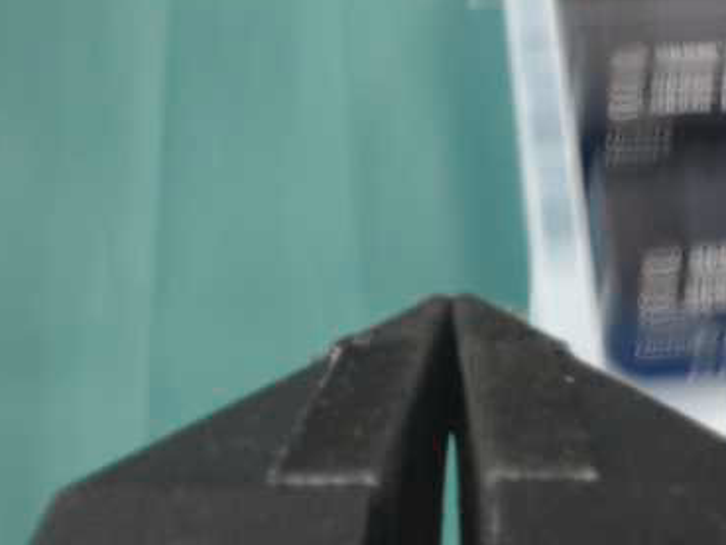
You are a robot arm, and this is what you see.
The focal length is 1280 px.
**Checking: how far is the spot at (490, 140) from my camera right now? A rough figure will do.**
526 mm, roughly.

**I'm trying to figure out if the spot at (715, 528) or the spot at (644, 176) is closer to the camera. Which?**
Looks like the spot at (715, 528).

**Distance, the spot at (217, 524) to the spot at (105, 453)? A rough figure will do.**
About 406 mm.

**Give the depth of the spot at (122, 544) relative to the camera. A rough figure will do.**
Close to 83 mm.

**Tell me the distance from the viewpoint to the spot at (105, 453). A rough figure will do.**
It's about 479 mm away.

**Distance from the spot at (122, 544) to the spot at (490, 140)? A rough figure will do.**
Roughly 454 mm in a straight line.

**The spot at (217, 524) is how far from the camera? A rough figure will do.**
The spot at (217, 524) sits about 86 mm away.

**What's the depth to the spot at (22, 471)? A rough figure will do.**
Roughly 478 mm.

